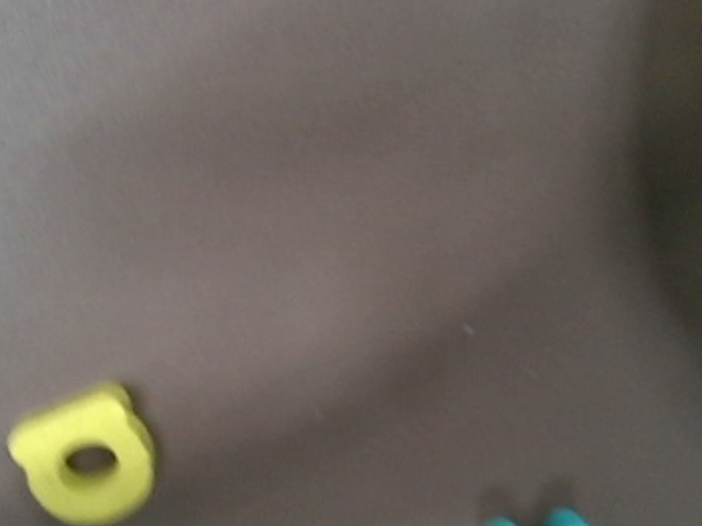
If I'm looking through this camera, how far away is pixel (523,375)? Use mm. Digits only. 172
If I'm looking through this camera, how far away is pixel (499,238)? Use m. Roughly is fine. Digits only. 0.17
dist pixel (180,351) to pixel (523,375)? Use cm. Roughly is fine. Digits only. 7
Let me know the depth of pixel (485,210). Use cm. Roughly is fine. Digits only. 16
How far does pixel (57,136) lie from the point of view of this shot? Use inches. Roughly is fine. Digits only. 6
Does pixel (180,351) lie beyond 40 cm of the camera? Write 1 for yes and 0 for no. 0
